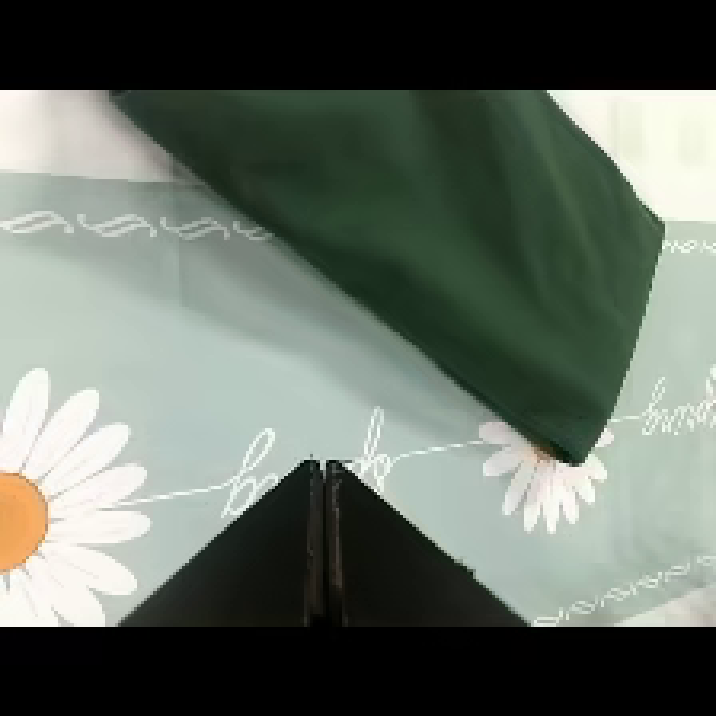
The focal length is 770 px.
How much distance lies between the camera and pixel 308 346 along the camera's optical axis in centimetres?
36.8

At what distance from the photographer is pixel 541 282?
436 mm

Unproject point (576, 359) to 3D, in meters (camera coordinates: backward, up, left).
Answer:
(-0.453, 0.006, -0.143)

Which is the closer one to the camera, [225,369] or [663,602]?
[225,369]

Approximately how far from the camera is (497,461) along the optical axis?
437 mm

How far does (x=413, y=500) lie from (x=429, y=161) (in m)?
0.177

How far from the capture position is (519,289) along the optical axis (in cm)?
42.9

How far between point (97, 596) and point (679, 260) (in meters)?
0.442

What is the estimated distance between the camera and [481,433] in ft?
1.411

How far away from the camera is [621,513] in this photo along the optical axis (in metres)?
0.498

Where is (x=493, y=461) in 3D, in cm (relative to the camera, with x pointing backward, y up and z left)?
(-43.5, -5.2, -9.1)

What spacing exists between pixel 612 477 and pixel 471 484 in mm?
124

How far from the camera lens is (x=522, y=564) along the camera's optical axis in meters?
0.447

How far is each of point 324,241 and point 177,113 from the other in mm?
88

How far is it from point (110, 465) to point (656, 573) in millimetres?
383

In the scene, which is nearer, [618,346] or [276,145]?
[276,145]

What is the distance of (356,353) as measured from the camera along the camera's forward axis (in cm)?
38.3

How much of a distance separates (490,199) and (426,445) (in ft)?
0.449

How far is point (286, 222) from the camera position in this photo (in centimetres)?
36.0

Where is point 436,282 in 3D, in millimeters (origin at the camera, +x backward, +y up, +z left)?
(-396, 45, -53)
